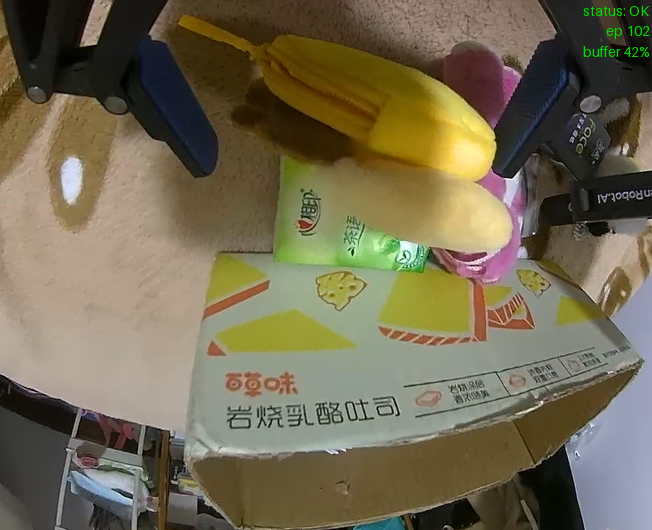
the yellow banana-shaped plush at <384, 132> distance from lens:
6.9 centimeters.
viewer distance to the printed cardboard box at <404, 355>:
12.1 centimeters.
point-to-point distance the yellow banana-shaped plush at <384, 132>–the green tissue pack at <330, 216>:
6.8 centimeters.
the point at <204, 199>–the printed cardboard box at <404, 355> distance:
12.0 centimeters.
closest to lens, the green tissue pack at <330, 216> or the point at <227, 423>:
The point at <227, 423>.
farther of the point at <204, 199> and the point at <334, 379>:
The point at <204, 199>.
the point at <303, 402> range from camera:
10.0 centimeters.
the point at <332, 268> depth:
16.6 centimeters.
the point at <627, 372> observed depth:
13.3 centimeters.
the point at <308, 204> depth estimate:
13.3 centimeters.
